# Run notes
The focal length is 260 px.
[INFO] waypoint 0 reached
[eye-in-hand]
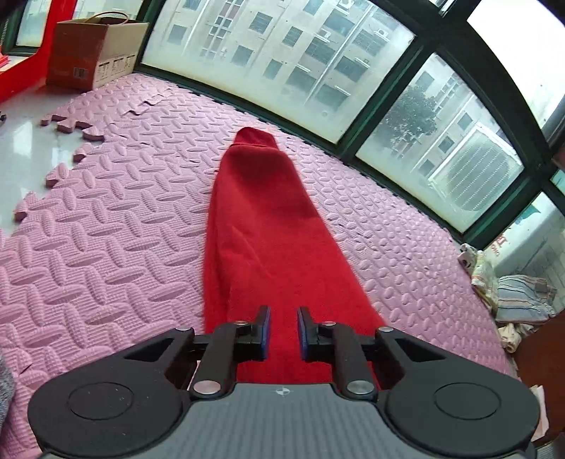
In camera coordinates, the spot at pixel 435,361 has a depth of 6.4 cm.
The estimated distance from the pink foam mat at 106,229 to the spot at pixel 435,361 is 24.3 cm.
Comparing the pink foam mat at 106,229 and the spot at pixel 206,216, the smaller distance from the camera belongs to the pink foam mat at 106,229.
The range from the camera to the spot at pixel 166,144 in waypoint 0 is 31.3 cm.
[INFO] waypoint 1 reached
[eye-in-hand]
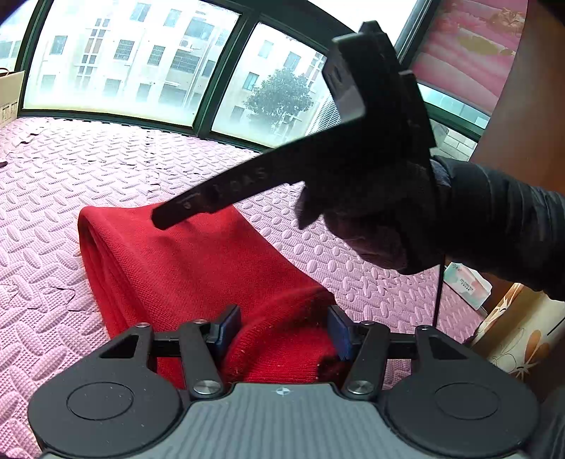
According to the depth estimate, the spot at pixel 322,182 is 15.9 cm from the camera.
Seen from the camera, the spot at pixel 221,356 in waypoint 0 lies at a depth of 7.4 cm.
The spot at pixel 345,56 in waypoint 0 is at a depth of 47.3 cm.
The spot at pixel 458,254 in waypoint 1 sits 19.6 cm from the camera.
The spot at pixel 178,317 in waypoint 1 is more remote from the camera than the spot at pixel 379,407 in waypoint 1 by 8.1 cm.
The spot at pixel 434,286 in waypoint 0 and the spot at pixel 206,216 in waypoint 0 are 41.4 cm apart.
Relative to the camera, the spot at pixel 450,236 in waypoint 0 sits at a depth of 73.5 cm.
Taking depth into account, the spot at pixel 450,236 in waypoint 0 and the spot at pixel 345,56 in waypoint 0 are 62.6 cm apart.
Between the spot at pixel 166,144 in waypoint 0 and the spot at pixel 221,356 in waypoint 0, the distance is 32.8 cm.
